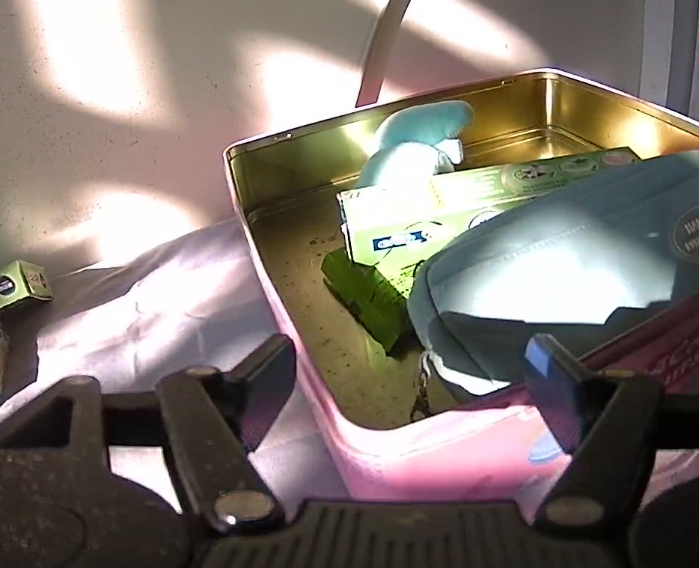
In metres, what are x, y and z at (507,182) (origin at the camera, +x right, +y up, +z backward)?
(0.095, 0.060, -0.325)

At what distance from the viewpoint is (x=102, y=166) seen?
0.41 m

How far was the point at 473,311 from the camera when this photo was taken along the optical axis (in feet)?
0.77

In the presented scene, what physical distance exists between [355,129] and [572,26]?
273 millimetres

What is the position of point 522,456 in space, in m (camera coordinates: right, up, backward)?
(0.066, -0.069, -0.205)

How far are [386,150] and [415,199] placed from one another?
68 millimetres

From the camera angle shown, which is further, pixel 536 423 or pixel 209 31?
pixel 209 31

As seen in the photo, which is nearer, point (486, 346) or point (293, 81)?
point (486, 346)

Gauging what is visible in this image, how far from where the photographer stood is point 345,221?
321mm

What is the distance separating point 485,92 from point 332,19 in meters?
0.15

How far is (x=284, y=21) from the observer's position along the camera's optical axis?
403 mm

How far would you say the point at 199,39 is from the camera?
1.266 feet

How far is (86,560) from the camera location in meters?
0.06

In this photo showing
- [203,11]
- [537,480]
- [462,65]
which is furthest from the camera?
[462,65]

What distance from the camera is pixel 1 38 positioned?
0.32 m

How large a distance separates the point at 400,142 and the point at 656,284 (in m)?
0.21

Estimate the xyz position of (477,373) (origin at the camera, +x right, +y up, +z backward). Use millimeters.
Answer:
(52, -37, -225)

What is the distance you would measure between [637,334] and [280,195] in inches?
12.80

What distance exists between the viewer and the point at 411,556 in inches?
2.27

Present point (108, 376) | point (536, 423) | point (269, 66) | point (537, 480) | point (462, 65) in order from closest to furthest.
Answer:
point (536, 423)
point (537, 480)
point (108, 376)
point (269, 66)
point (462, 65)

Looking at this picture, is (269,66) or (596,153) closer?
(596,153)

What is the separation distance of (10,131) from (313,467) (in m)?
0.33

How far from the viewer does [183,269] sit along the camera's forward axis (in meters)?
0.41
